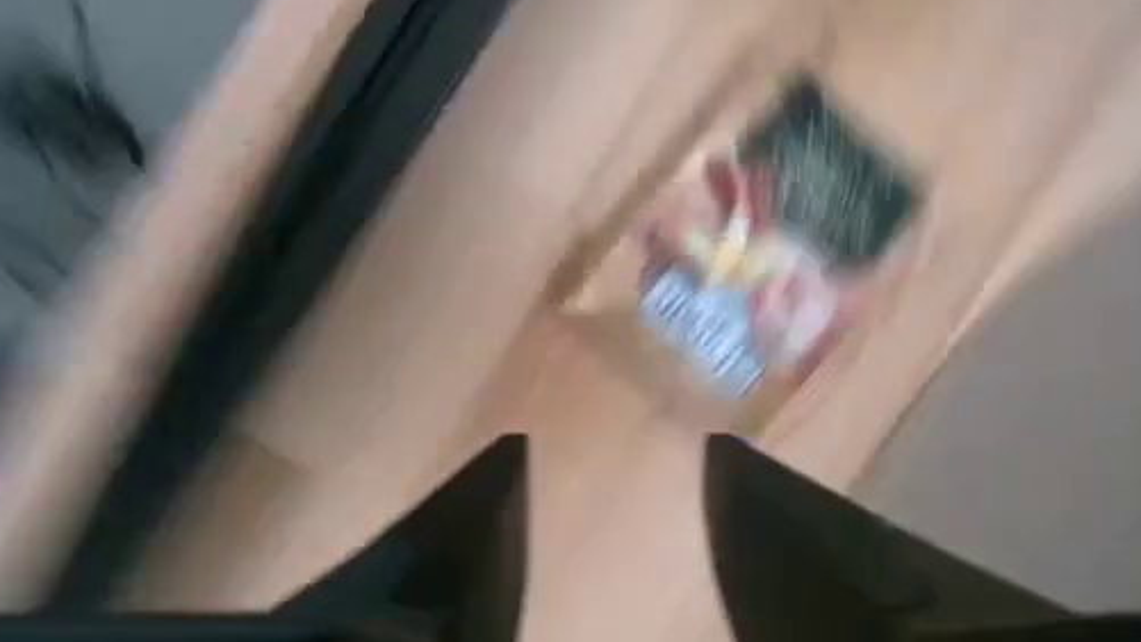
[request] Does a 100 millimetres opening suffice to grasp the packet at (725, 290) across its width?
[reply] Yes.
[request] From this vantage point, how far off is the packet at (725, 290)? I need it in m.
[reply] It's 0.17 metres away.
